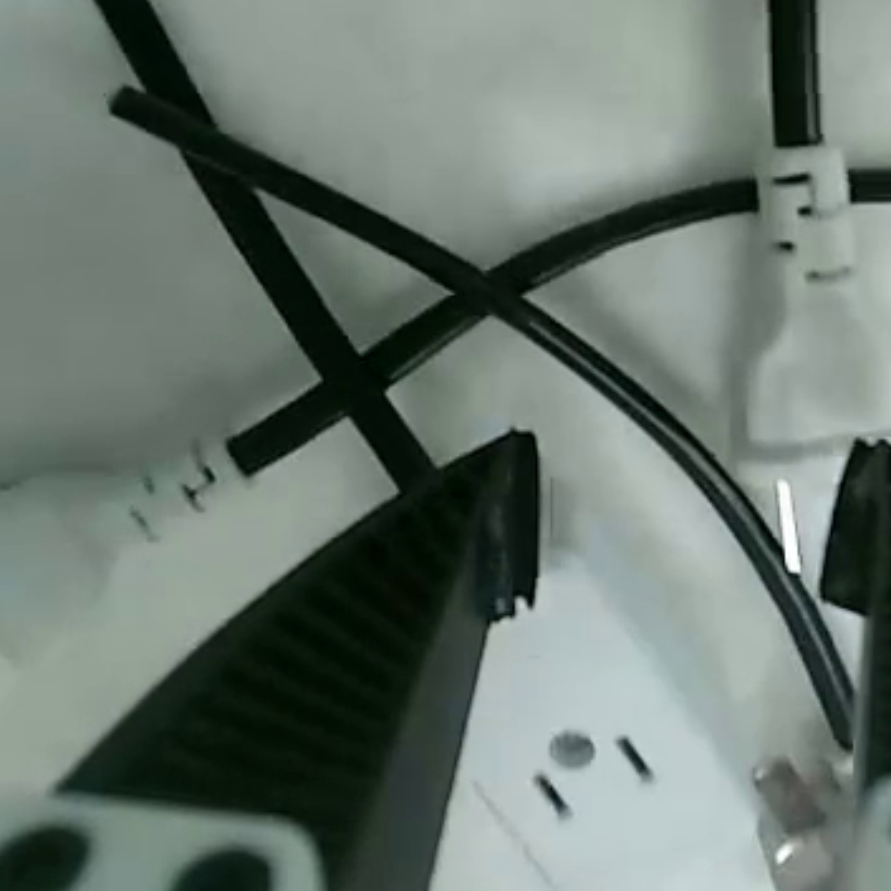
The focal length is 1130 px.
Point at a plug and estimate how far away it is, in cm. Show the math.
Position in the image: (26, 551)
Endpoints: (10, 485), (97, 599)
Span in the image = sqrt((97 - 10)**2 + (599 - 485)**2) = 143 px
True span ~ 1.8 cm
Distance = focal length * true span / span in the image = 1130 * 1.8 / 143 = 14.2 cm
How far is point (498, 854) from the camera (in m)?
0.16
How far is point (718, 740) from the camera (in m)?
0.15
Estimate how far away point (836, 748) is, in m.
0.16
